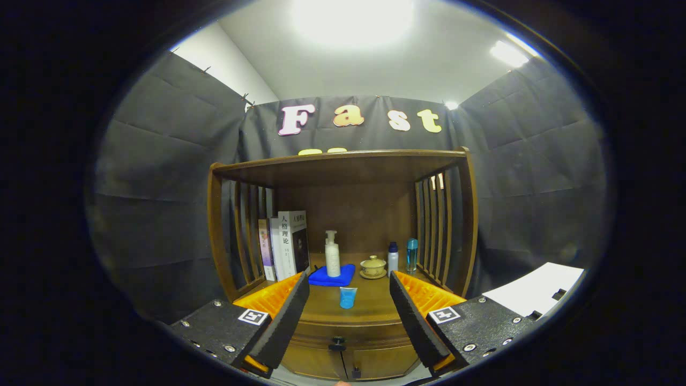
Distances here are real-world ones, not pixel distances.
[request] What is the direct line distance between the point at column 311, row 91 and the point at column 432, row 123?
[reply] 1.925m.
[request] In this photo, does the point at column 432, row 123 lie less than 0.8m from the point the shot was taken from? True or false?
[reply] False.
[request] What's the length of the vector from the point at column 331, row 270 to the point at column 236, row 96?
[reply] 1.578m.
[request] So how far away from us is the point at column 412, row 170 in this picture?
[reply] 0.402m.
[request] which is deeper the point at column 236, row 96 or the point at column 331, row 270
[reply] The point at column 236, row 96.
[request] Check which of the point at column 311, row 91 and the point at column 264, row 231 is farther from the camera.
[reply] The point at column 311, row 91.
